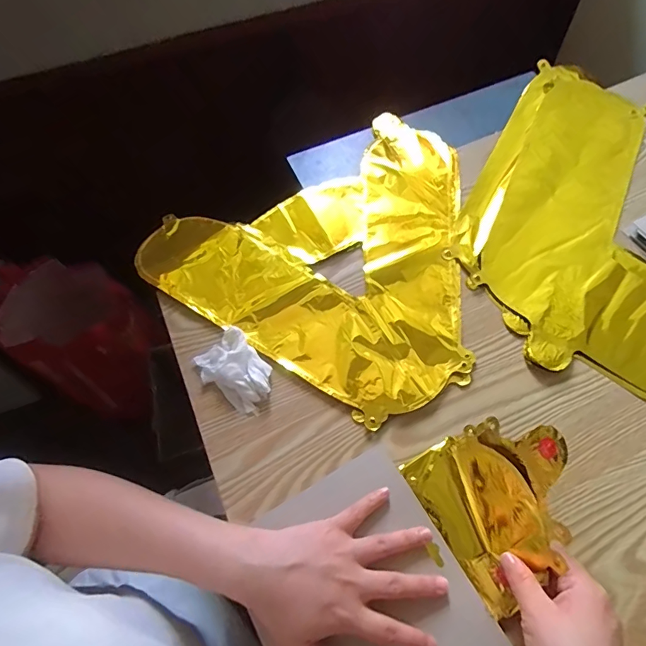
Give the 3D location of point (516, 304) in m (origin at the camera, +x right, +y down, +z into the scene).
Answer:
(0.206, -0.020, 0.474)

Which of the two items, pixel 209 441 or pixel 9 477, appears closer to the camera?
pixel 9 477

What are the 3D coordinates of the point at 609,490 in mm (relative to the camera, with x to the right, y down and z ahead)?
(253, 148, 392)

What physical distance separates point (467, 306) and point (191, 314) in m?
0.300

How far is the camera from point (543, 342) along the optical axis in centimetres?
45.1

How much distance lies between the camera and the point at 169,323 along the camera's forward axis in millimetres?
486

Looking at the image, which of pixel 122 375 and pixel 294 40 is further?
pixel 122 375

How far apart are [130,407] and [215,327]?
81.9 centimetres

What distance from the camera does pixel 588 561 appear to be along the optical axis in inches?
14.52

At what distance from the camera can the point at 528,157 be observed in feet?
1.837

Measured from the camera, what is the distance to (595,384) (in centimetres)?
43.4

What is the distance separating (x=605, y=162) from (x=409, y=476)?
18.59 inches

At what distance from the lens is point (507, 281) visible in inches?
19.22

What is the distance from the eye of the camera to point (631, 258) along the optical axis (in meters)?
0.497

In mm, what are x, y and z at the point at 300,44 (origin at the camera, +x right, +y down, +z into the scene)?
(-43, -530, 849)

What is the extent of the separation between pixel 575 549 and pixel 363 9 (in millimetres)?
919

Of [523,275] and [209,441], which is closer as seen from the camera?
[209,441]

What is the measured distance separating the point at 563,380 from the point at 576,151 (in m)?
0.319

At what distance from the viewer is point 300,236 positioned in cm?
53.2

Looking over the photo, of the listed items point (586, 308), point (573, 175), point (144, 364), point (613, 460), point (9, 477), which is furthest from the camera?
point (144, 364)

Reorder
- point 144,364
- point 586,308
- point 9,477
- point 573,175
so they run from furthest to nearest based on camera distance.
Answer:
point 144,364 → point 573,175 → point 586,308 → point 9,477

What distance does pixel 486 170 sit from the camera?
0.556 m

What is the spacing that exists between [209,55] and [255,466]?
28.94 inches
